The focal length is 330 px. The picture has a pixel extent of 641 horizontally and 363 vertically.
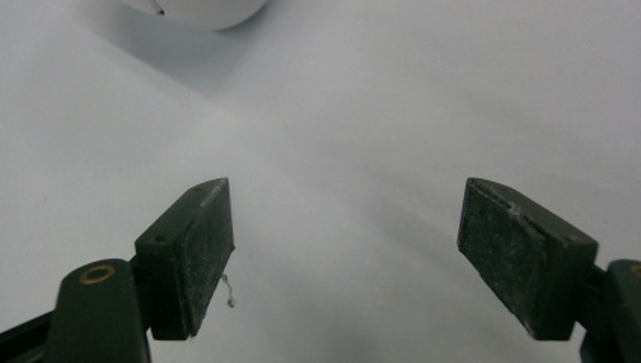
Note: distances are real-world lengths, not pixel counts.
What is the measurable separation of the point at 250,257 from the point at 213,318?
0.031 meters

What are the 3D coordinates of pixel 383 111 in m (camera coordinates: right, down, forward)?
(0.029, -0.032, 0.152)

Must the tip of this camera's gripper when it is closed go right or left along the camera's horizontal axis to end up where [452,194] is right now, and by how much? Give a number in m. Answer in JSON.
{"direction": "right", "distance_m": 0.047}

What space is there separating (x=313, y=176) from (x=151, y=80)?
0.113 meters

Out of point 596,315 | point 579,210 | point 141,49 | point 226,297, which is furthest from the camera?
point 141,49

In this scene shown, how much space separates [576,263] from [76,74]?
0.255 metres

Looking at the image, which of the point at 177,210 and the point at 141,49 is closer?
the point at 177,210

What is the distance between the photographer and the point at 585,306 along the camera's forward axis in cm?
6.4

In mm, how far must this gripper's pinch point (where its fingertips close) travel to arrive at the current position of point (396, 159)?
45

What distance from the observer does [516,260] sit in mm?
73

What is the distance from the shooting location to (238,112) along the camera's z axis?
0.554 feet

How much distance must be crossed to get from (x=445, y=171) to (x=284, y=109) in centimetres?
8.1

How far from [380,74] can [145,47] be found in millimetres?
139

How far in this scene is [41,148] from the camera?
7.56 inches

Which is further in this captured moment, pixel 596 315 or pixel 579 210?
pixel 579 210

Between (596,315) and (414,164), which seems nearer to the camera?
(596,315)

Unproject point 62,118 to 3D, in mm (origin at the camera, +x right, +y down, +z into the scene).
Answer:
(-153, -37, 194)

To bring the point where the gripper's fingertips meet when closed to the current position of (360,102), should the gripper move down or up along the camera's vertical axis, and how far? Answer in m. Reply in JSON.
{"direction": "up", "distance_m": 0.044}

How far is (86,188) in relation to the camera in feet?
0.586

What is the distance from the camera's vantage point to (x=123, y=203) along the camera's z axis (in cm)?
17.1

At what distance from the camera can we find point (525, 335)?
0.396ft

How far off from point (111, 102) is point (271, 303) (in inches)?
5.81

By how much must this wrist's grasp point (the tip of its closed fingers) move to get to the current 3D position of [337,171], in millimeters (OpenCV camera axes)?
(-1, -11, 38)

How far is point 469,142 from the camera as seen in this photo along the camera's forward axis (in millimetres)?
141

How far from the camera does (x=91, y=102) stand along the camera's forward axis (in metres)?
0.192

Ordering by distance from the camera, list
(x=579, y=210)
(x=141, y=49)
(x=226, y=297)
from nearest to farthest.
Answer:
1. (x=579, y=210)
2. (x=226, y=297)
3. (x=141, y=49)

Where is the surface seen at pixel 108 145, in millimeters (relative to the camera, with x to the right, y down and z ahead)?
(-118, -20, 182)
